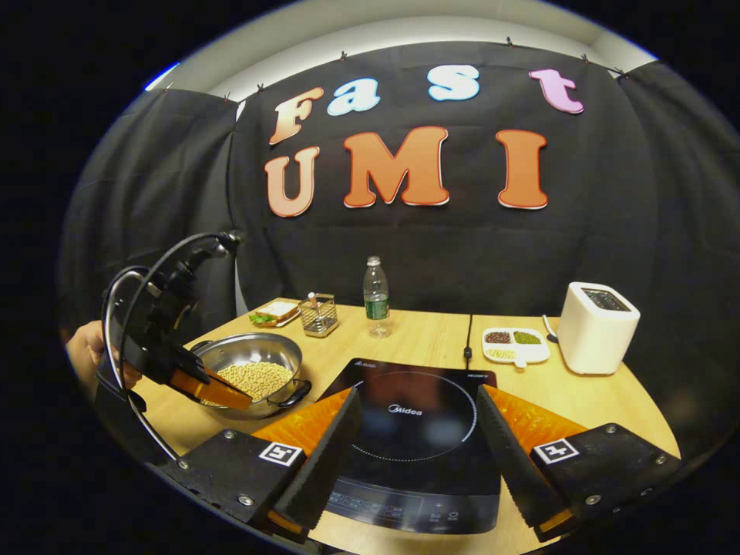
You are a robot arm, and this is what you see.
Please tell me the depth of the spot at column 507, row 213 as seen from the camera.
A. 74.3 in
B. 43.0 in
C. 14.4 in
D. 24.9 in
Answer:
D
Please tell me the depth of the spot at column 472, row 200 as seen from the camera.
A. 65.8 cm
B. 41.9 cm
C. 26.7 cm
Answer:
A
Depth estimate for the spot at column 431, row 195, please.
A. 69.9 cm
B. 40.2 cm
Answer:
A
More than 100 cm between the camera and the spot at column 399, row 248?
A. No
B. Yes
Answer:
A
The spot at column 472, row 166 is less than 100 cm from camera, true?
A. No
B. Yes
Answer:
B
